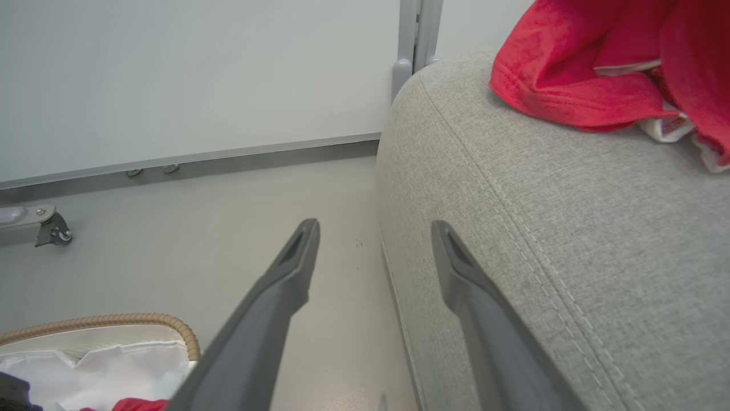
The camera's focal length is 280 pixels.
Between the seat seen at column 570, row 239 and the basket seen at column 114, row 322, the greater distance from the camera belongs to the basket.
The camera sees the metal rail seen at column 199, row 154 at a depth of 62.1cm.
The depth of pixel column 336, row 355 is 41.0cm.
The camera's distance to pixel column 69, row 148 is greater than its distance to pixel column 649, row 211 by 42.2cm.
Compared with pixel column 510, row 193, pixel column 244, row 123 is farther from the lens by 41.7cm.
